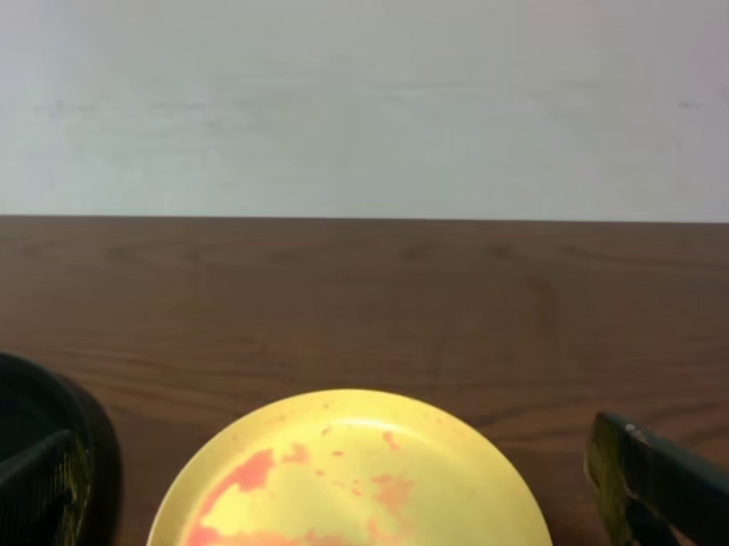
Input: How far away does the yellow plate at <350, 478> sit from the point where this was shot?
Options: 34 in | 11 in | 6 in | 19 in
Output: 11 in
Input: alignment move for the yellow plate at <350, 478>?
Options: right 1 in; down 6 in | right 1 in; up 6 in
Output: right 1 in; down 6 in
